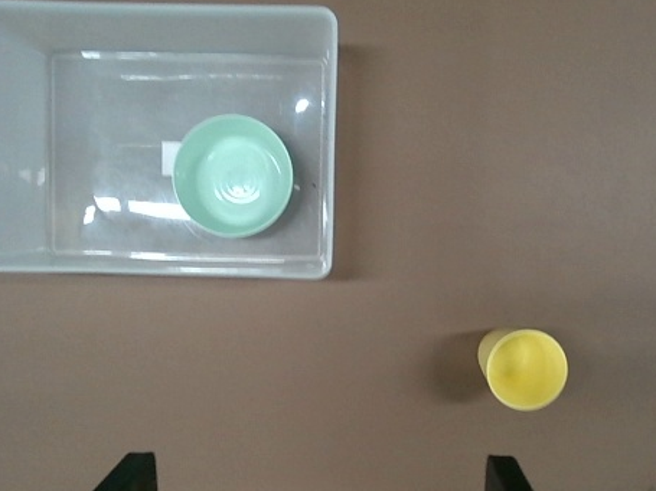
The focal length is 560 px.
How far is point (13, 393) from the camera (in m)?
0.605
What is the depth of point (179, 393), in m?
0.608
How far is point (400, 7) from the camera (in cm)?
58.6
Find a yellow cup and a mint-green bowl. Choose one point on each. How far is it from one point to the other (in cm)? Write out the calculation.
Yellow cup: pixel (522, 362), depth ≈ 59.3 cm
Mint-green bowl: pixel (231, 172), depth ≈ 59.5 cm
Offset across the image ≈ 37.0 cm
Depth offset = 59.5 - 59.3 = 0.2 cm
Straight-line distance = √(offset across the image² + depth offset²) = √(37.0² + 0.2²) = 37.0 cm
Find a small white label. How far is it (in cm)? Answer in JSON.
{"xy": [170, 149], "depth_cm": 59.4}
